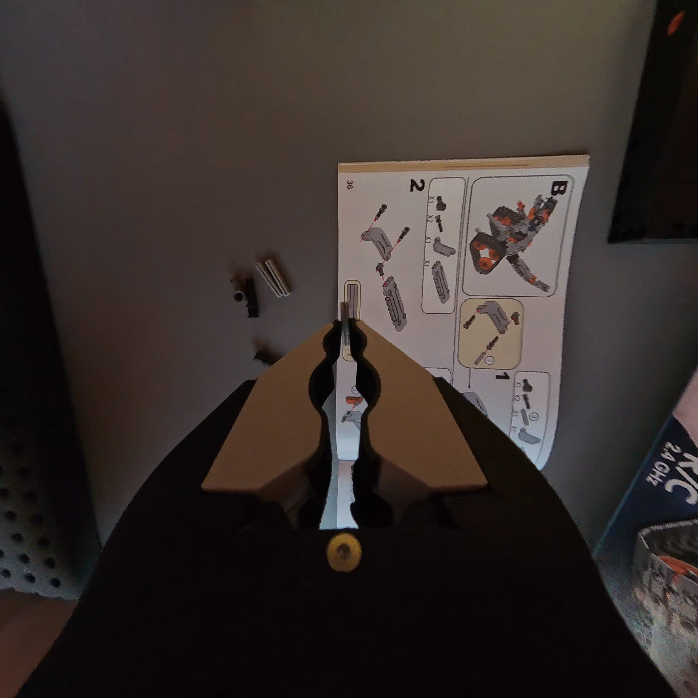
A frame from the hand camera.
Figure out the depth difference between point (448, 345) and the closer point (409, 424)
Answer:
3.5 inches behind.
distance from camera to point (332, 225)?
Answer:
Maybe 6.6 inches.
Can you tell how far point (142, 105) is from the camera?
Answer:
I'd estimate 6.4 inches.
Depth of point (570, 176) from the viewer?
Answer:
Roughly 5.8 inches.
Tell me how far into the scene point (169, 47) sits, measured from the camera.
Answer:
I'd estimate 6.0 inches.
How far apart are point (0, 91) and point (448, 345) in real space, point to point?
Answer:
Best guess: 11.6 inches.
